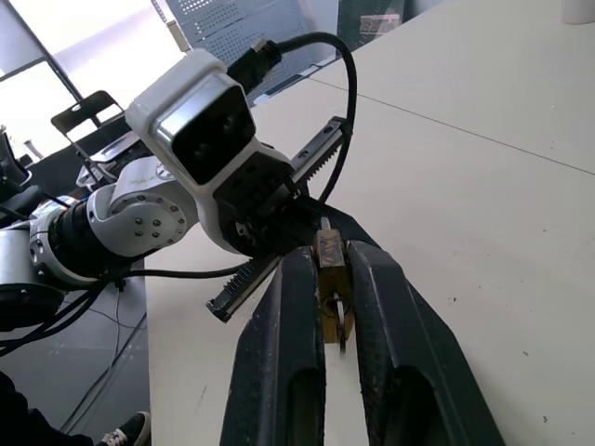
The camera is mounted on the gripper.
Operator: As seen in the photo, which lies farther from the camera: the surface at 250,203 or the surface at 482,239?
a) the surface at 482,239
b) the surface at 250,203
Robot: a
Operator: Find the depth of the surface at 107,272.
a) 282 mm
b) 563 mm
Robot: a
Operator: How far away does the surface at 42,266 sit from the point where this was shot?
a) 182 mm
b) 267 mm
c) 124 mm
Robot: b
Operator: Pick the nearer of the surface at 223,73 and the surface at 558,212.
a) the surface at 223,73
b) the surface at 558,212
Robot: a
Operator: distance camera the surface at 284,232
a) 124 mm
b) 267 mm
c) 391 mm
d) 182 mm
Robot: d
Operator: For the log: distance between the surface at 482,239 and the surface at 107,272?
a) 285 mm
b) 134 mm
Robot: a
